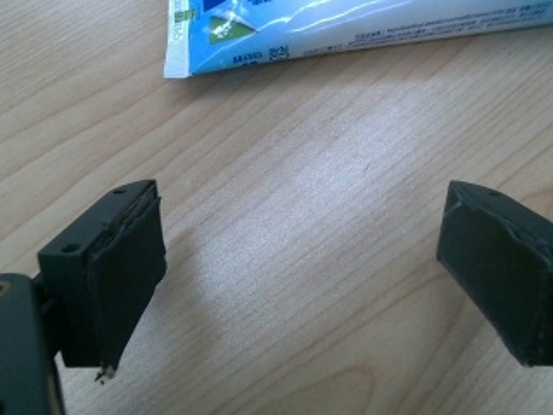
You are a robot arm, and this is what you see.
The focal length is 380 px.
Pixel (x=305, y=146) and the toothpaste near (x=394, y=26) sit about 0.05 m from each other.
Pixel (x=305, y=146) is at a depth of 0.13 m.
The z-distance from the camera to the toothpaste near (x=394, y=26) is 0.12 m.
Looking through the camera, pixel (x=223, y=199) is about 0.12 m away.
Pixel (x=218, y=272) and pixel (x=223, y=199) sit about 0.02 m from each other.
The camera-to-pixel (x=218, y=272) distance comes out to 0.11 m.
